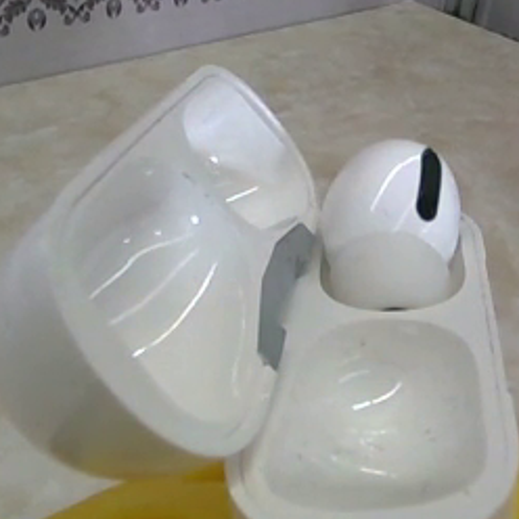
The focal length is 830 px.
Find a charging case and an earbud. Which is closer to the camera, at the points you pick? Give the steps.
Charging case: pixel (170, 335), depth ≈ 6.1 cm
Earbud: pixel (390, 224), depth ≈ 8.4 cm
Depths: 6.1 < 8.4
Answer: charging case
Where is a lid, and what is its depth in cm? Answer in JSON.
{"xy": [139, 302], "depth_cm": 6.1}
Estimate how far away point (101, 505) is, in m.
0.07
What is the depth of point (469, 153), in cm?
56.2
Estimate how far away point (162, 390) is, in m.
0.06
